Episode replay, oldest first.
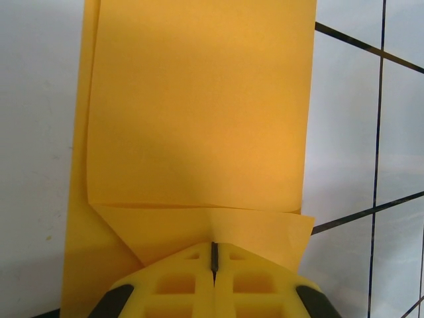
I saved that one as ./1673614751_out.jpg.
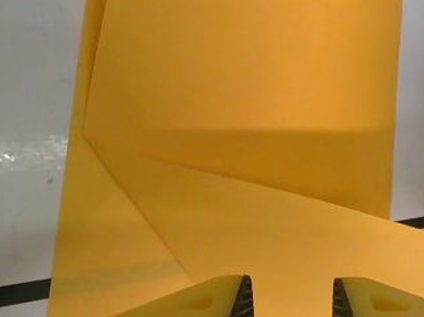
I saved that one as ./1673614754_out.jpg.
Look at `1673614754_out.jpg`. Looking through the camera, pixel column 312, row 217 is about 14.4 cm away.
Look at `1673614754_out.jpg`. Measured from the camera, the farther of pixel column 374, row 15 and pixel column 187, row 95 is pixel column 374, row 15.
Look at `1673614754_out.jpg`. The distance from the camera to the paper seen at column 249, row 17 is 13.0 cm.
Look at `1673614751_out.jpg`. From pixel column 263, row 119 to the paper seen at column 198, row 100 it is 3.1 cm.
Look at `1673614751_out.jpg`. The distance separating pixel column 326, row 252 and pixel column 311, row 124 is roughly 7.1 cm.
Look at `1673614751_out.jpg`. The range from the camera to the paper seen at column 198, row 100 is 8.9 cm.
